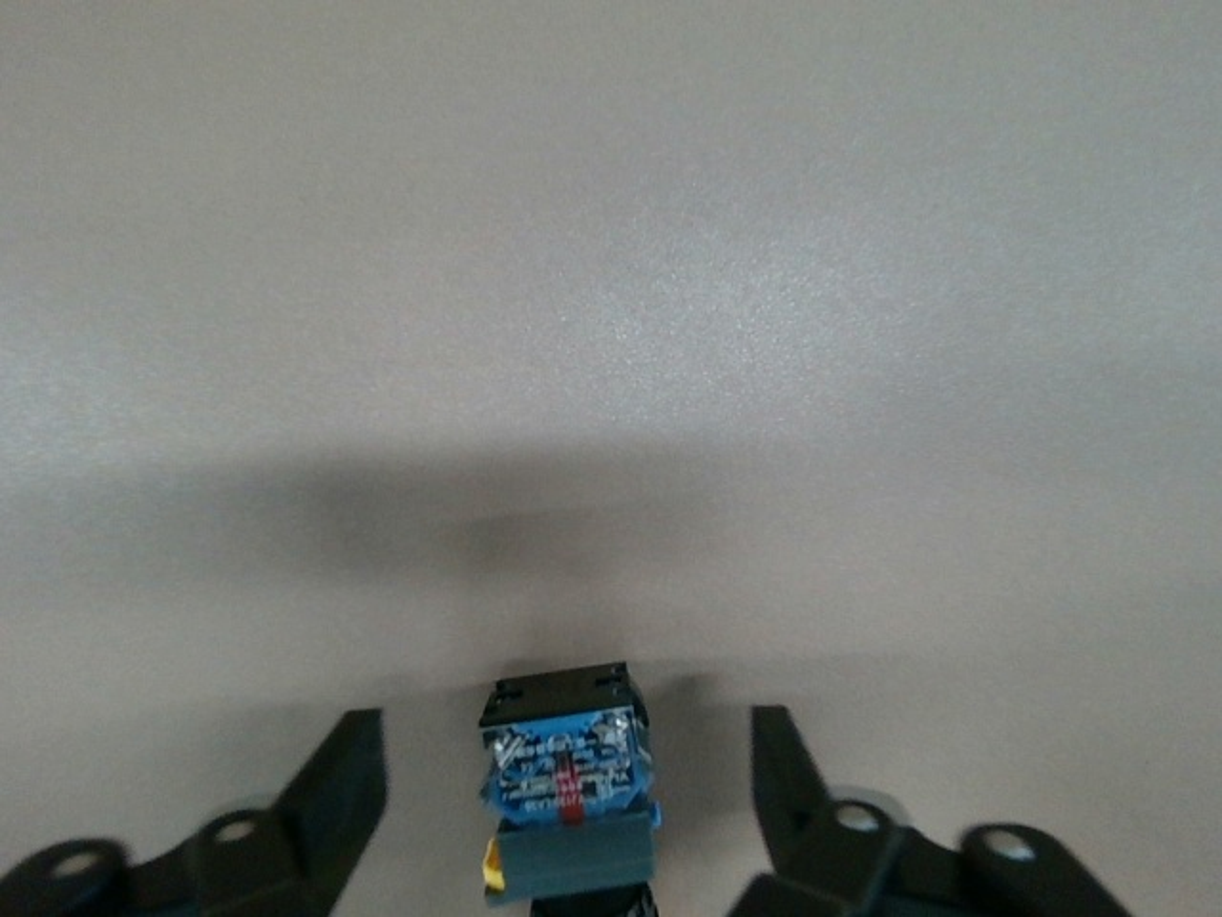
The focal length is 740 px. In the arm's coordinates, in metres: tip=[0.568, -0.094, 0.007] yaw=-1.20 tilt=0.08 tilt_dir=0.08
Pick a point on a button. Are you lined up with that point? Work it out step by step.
Button: at (564, 784)
Where the gripper would land: (566, 730)
Gap right in the picture ≈ 0.000 m
Gap up in the picture ≈ -0.003 m
Picture right, in the arm's axes = (cos(yaw), sin(yaw)) = (cos(-1.20), sin(-1.20)) = (0.362, -0.932)
Picture up, in the arm's axes = (-sin(yaw), cos(yaw)) = (0.932, 0.362)
Move = gap right × picture right + gap up × picture up = 0.000 × (0.362, -0.932) + (-0.003) × (0.932, 0.362) = (-0.003, -0.001) m
Target = tip + move = (0.568, -0.094) + (-0.003, -0.001) = (0.565, -0.095) m
Distance to move = √((-0.003)² + (-0.001)²) = 0.003 m
Lined up (within 0.02 m)? 0.003 < 0.02, so yes
